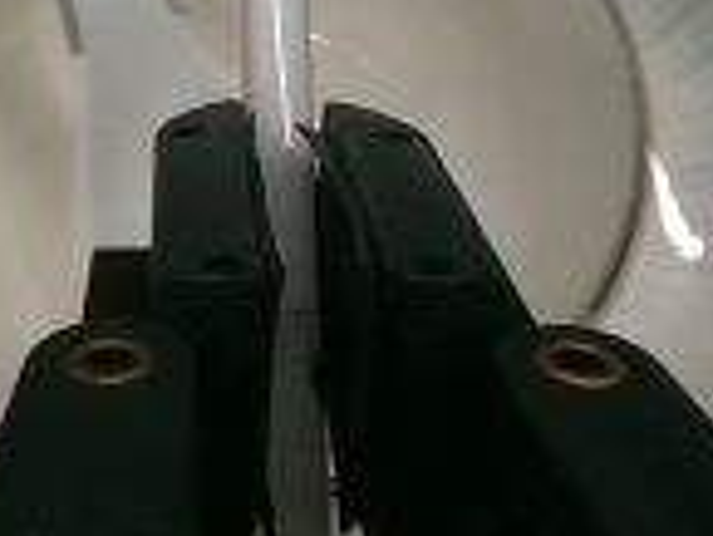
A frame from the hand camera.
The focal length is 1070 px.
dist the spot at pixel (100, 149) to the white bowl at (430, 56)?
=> 2.3 in.
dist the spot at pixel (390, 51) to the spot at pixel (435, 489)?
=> 4.7 in.
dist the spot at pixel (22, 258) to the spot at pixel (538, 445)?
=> 4.7 in.
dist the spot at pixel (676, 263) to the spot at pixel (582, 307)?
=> 2.9 in.
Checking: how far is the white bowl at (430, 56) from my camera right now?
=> 7.3 in.
